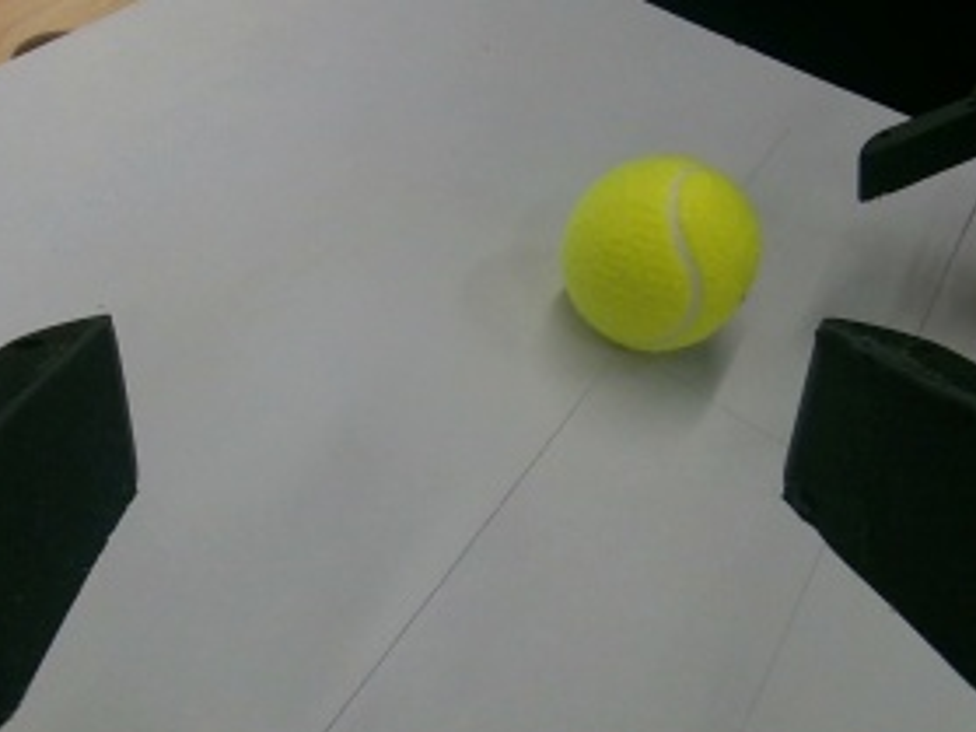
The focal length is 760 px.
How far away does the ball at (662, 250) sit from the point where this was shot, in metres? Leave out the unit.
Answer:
0.239
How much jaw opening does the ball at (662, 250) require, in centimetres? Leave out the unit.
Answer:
6.2
